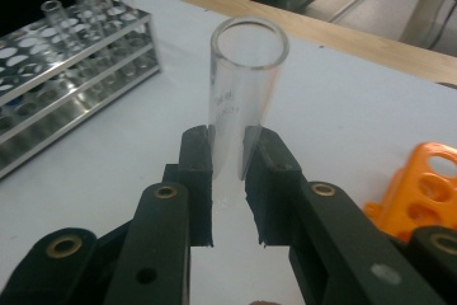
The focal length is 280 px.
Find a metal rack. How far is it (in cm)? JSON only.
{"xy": [23, 87], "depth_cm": 23.3}
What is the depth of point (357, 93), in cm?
29.9
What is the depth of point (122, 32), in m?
0.281
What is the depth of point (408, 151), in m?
0.246
